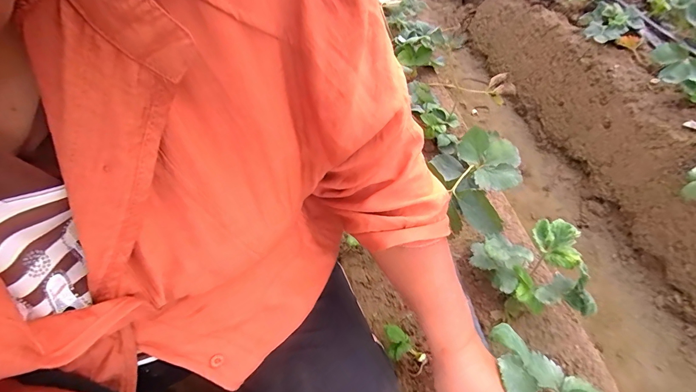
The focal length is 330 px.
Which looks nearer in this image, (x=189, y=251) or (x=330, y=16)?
(x=330, y=16)

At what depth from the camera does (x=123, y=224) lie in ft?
0.569

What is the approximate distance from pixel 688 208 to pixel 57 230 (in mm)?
1013

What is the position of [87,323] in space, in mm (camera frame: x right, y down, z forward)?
(-134, 66, 172)

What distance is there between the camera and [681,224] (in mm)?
707

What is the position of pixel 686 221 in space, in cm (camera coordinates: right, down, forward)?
(71.0, 5.3, 69.9)

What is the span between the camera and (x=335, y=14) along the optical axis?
18.3 cm

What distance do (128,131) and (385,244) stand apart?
21.5cm

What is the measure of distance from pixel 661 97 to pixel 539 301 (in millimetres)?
745

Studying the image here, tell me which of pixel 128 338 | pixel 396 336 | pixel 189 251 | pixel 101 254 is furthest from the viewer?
pixel 396 336

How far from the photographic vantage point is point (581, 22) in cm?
98.3

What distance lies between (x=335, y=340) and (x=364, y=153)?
19.7cm

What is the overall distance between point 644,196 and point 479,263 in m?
0.625

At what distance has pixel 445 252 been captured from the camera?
1.093ft

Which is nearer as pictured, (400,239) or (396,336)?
(400,239)

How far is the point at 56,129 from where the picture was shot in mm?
144

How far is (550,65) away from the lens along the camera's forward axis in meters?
1.024

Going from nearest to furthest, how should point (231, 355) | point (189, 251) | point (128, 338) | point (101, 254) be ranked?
point (101, 254) < point (189, 251) < point (128, 338) < point (231, 355)

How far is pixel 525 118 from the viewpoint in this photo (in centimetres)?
107.1

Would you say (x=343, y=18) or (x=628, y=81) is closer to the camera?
(x=343, y=18)

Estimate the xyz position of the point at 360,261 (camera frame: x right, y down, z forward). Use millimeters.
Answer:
(19, 104, 528)

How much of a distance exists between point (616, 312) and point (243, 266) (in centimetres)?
84.9

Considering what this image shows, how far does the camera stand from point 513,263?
450 mm
